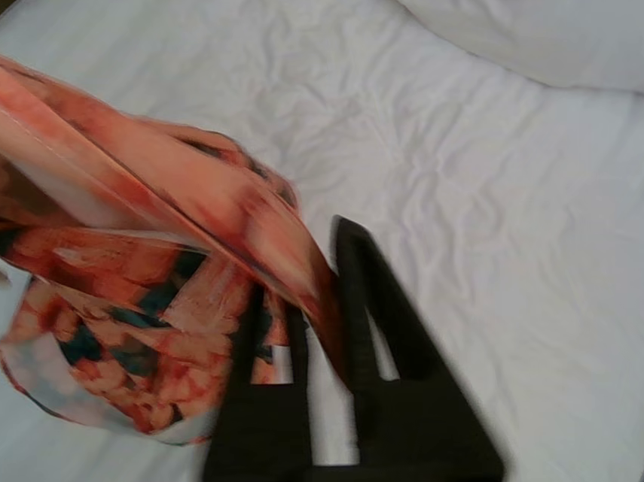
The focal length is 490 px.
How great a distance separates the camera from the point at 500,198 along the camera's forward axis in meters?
0.73

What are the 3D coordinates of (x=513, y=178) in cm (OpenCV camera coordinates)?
(28.1, -9.2, 74.4)

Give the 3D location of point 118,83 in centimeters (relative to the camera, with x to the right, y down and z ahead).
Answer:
(-32.4, -25.0, 74.7)

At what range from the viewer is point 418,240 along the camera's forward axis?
2.292 ft

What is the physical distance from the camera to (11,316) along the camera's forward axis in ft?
2.01

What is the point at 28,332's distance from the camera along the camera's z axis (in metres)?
0.59

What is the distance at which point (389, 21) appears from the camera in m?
0.83

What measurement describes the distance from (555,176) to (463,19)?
0.28 m

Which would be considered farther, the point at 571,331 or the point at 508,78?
the point at 508,78

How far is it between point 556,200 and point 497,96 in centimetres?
19.0

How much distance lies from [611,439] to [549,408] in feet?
0.28

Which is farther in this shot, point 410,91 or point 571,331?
point 410,91

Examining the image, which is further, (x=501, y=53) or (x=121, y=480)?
(x=501, y=53)

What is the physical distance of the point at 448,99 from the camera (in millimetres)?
785

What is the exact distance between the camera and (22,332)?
1.928 feet

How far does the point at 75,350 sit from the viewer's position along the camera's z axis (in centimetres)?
59.5

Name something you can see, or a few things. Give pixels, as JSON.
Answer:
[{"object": "shirt", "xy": [127, 227]}]

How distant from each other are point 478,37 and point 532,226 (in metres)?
0.31
